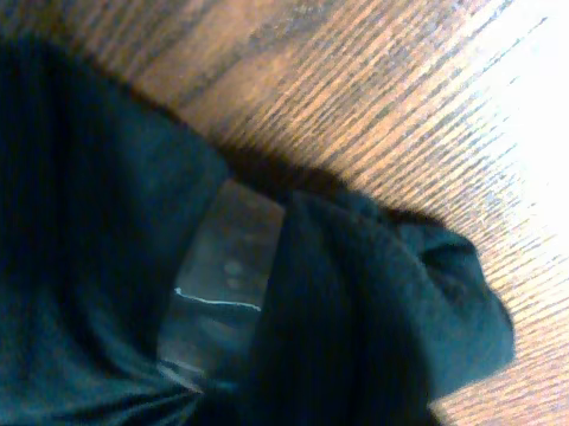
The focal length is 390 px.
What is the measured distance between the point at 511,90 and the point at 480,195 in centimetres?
2.2

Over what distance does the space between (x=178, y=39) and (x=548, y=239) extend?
3.53 inches

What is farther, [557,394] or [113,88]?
[557,394]

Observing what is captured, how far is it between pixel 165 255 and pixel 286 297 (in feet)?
0.10

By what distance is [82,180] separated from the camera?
84 mm

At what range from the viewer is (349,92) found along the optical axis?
0.08 meters

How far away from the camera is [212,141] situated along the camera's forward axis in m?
0.09

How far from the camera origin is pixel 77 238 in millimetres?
85

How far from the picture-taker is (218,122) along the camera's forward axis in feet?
0.28

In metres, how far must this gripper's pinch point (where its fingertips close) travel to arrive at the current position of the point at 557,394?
0.08

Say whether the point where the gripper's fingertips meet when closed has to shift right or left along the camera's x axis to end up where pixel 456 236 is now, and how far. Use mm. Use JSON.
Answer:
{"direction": "right", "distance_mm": 38}

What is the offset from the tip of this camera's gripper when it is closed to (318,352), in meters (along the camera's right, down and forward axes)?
(0.005, -0.010, -0.028)

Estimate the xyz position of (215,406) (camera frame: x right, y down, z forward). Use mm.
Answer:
(-11, 31, 62)

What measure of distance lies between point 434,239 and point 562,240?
28mm

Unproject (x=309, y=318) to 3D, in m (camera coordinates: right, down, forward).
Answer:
(0.005, 0.019, 0.069)

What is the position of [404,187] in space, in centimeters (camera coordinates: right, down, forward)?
(2.6, -0.6, 8.4)

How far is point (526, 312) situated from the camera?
0.09m

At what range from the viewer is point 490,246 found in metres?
0.09

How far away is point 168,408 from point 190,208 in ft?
0.16

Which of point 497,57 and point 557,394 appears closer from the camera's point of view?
point 497,57

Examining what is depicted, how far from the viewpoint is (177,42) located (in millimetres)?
77

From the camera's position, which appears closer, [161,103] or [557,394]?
[161,103]

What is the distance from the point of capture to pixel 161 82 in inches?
3.21
